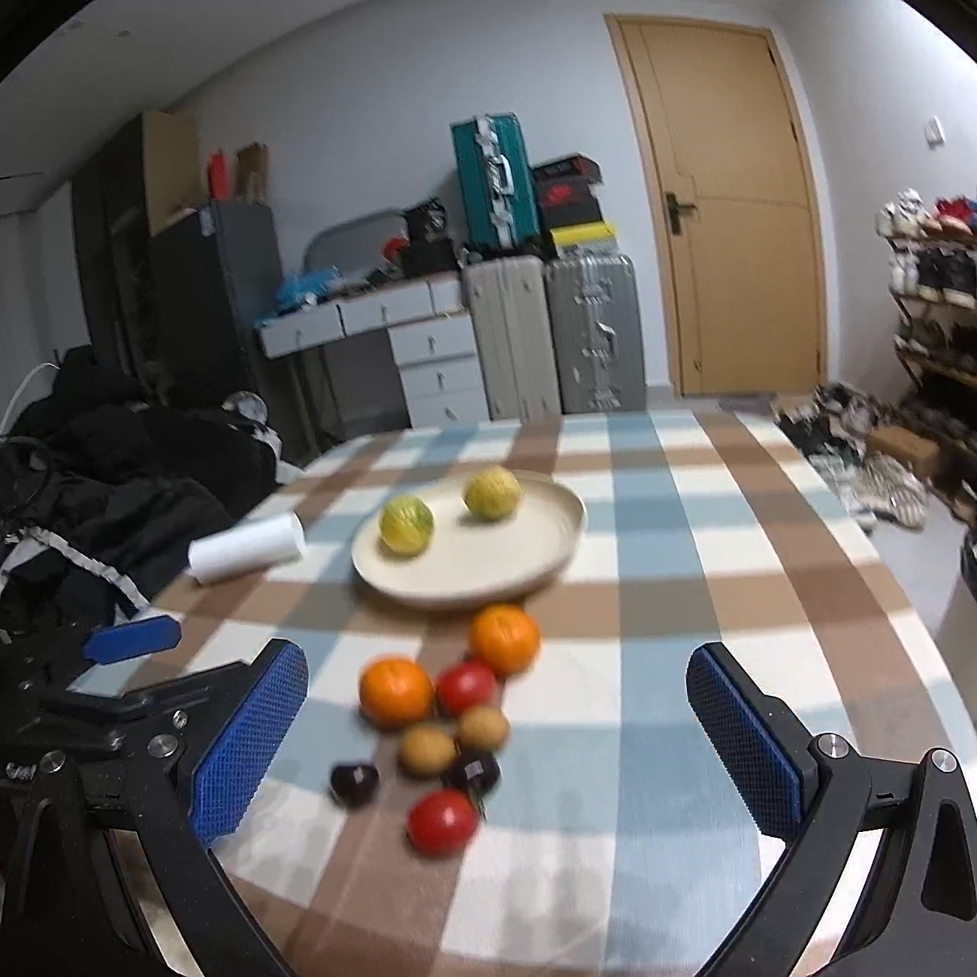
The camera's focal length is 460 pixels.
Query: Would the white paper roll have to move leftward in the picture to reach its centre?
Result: no
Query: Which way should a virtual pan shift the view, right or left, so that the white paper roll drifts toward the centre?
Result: left
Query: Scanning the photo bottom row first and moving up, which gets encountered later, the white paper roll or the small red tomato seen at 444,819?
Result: the white paper roll
